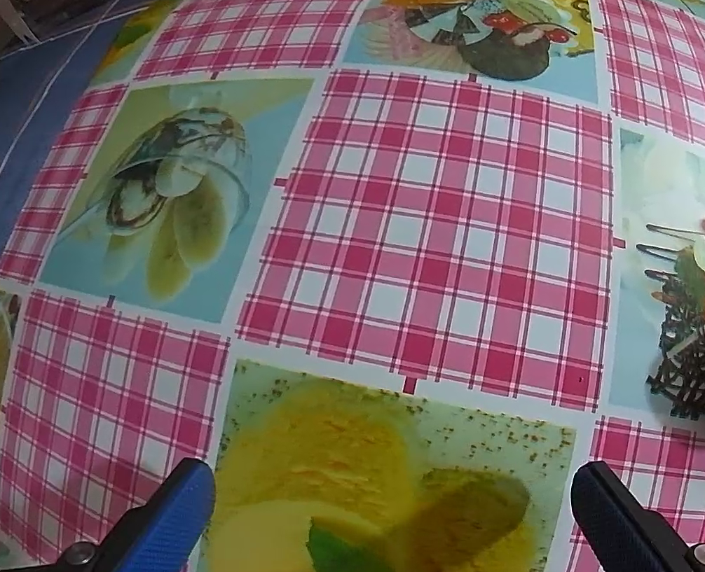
For this image, determine the depth of point [296, 25]. I need it in cm.

19.1

Is point [392, 482] less than 29 cm out from the lens?

yes

Depth ordering question: point [190, 51] in front of point [55, 378] relative to the camera?

no

Which would the camera see as farther away: point [444, 32] or point [122, 65]?

point [122, 65]

So is point [326, 227] further from the camera than 7 cm, would you say?

yes

